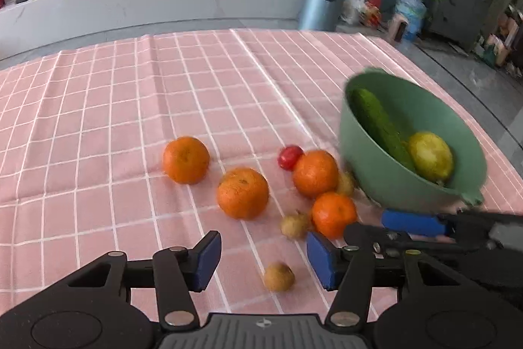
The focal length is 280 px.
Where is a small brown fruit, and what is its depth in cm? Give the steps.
Pixel: (279, 276)
Edges: (263, 281), (294, 273)
Span in pixels = √((294 − 263)² + (281 − 273)²) = 32 px
Physical span ≈ 2.4 cm
Distance from the camera = focal length × physical span ÷ span in pixels = 280 × 2.4 ÷ 32 = 21.0 cm
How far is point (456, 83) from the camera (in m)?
1.708
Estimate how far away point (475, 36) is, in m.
2.438
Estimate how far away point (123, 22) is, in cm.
131.5
